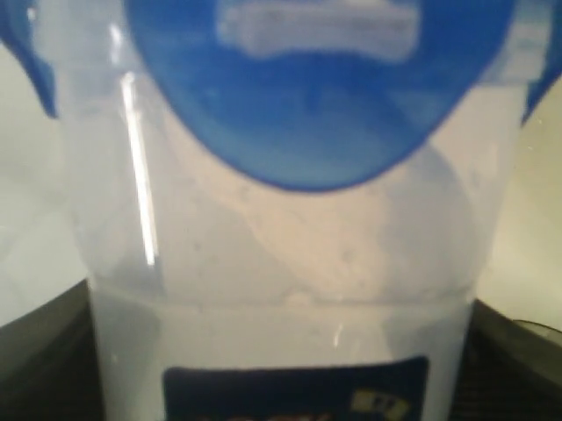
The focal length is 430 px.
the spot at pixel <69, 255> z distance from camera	14.9 in
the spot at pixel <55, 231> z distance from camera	14.9 in
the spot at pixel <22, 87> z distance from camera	15.2 in
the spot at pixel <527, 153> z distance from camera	6.8 in
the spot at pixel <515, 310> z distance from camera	11.3 in
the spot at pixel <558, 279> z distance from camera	9.1 in
